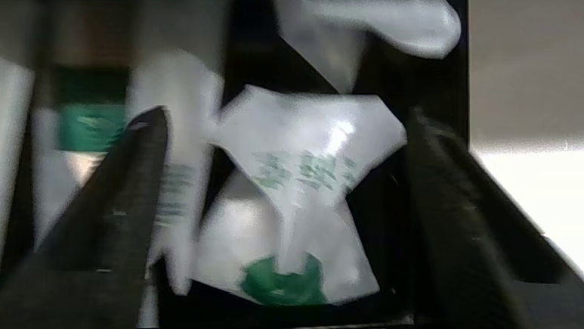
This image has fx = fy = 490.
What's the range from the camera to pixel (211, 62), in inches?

5.7

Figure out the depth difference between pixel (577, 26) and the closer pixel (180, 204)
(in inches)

7.1

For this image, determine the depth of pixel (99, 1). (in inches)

5.8

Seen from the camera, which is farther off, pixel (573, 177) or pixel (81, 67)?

pixel (573, 177)

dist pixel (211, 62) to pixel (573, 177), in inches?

11.0

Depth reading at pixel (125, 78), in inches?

6.1

